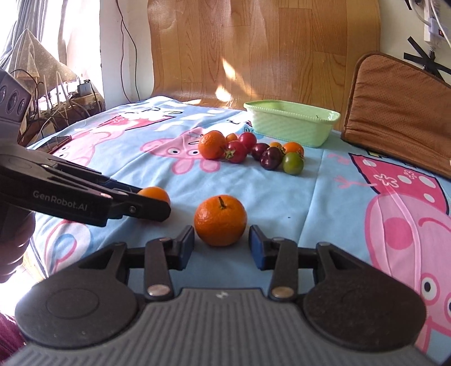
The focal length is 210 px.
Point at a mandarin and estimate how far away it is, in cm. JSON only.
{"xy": [221, 216], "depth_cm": 13.7}
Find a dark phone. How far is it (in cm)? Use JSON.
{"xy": [55, 142], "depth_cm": 38.3}
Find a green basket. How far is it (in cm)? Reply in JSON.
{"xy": [306, 125], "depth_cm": 30.8}
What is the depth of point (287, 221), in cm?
17.9
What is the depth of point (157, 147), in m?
0.315
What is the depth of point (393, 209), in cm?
17.9
